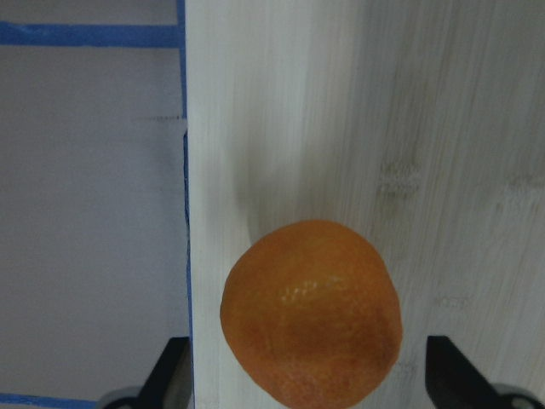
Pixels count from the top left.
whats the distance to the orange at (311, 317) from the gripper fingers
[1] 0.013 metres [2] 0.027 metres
2

